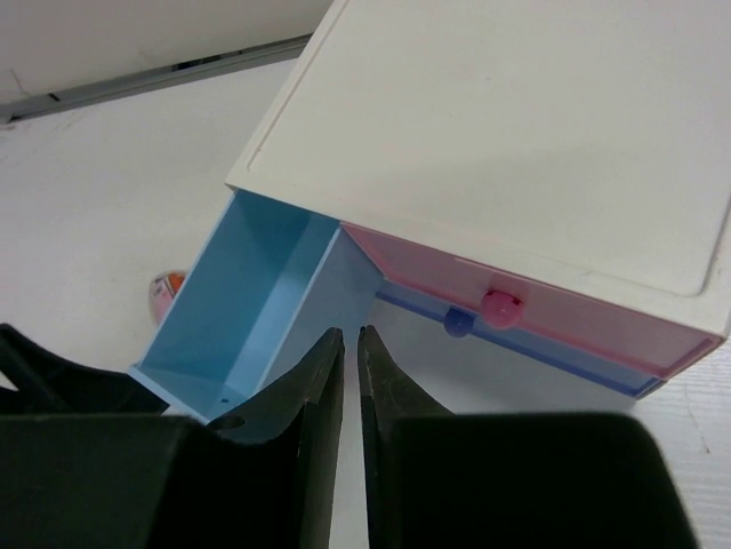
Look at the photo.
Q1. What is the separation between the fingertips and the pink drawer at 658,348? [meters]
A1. 0.120

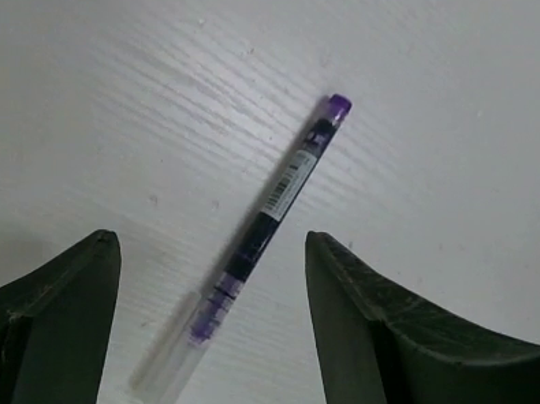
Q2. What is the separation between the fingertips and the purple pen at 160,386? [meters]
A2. 0.079

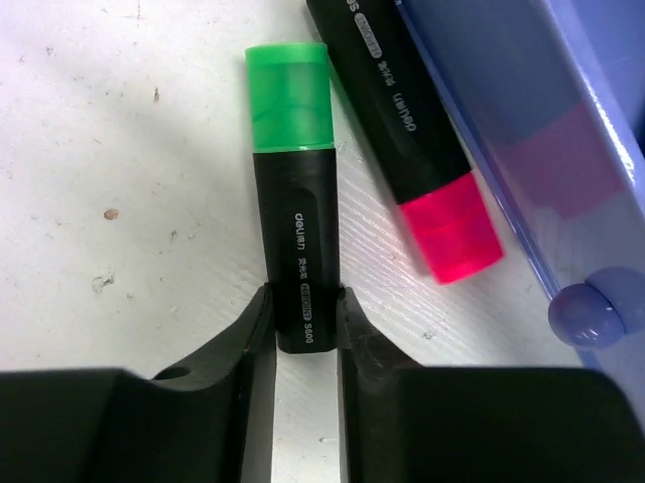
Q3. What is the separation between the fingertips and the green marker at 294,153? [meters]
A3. 0.053

